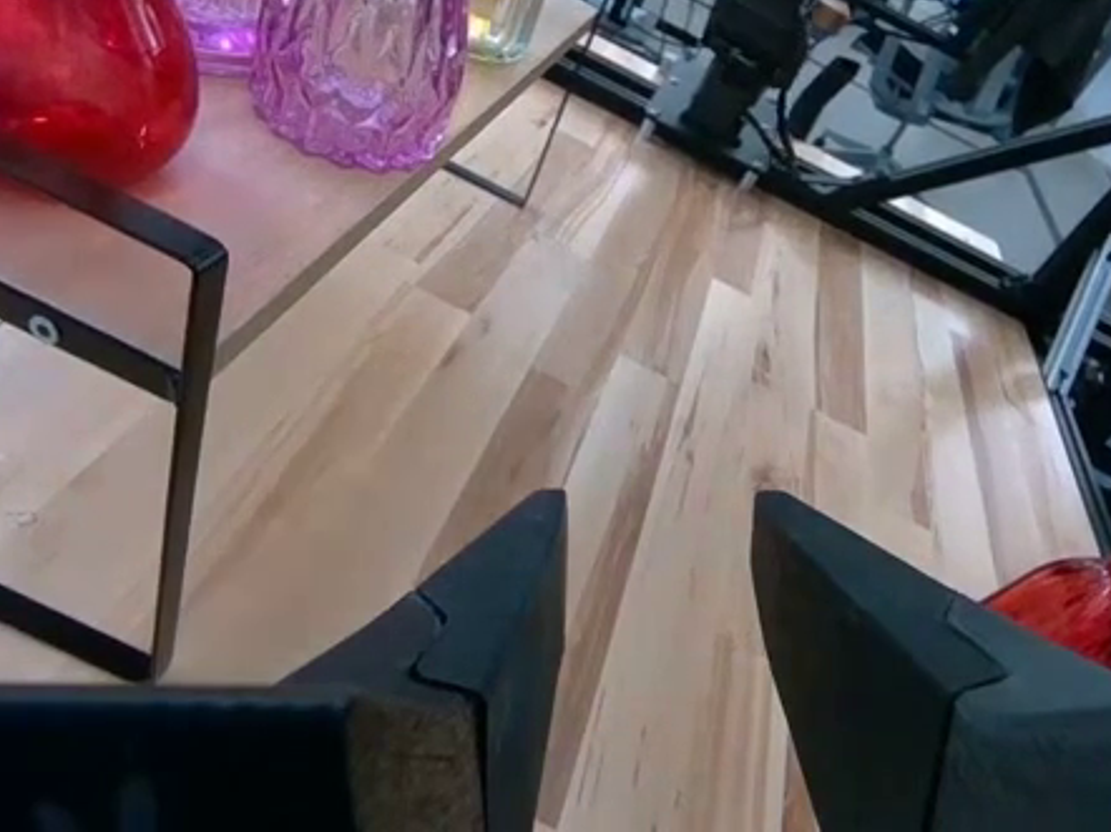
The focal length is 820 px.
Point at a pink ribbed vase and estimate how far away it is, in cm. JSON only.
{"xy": [365, 11], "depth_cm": 25.4}
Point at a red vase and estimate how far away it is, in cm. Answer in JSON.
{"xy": [1079, 602], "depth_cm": 39.6}
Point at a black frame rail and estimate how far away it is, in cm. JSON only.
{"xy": [174, 380], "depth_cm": 18.9}
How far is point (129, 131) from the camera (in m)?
0.215
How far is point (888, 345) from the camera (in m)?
0.651
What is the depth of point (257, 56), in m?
0.270
